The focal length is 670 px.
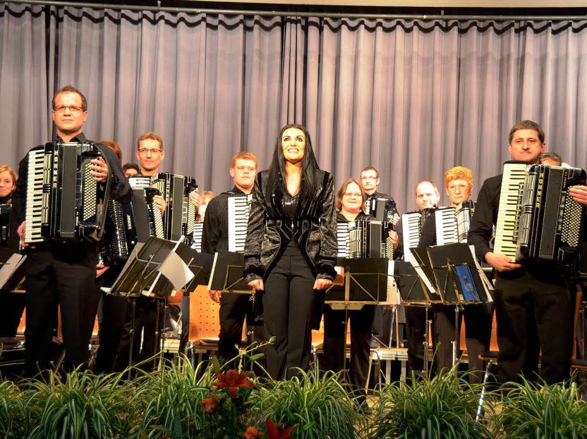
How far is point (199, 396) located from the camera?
3.04 m

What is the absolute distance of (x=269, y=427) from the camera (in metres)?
2.11

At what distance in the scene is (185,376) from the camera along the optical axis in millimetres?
3238

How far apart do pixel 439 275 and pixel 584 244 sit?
41.4 inches

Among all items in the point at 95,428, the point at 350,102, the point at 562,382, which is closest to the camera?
the point at 95,428

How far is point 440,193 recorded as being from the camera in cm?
977

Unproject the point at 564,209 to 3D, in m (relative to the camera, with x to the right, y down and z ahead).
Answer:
(1.71, -0.06, 4.23)

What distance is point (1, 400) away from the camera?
3.03 metres

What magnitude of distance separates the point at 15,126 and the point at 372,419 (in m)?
8.18

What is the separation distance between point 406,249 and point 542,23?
5174 mm

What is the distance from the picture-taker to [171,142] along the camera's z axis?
9.97 m

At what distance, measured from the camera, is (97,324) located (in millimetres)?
6715

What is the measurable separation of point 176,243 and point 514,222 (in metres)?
2.28

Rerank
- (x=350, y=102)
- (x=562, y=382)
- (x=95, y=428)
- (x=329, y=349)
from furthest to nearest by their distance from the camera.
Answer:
(x=350, y=102)
(x=329, y=349)
(x=562, y=382)
(x=95, y=428)

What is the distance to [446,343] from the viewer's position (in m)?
5.79

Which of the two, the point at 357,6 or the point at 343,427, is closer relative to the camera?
the point at 343,427

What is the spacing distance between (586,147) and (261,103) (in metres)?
4.80

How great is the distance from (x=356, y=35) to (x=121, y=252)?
19.9ft

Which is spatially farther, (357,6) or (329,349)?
(357,6)

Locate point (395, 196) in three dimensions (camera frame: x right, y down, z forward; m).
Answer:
(1.51, -0.35, 9.95)

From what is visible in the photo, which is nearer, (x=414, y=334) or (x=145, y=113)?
(x=414, y=334)

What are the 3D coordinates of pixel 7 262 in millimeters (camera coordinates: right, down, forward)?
(-2103, 320, 4918)

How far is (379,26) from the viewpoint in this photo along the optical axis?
32.8 ft
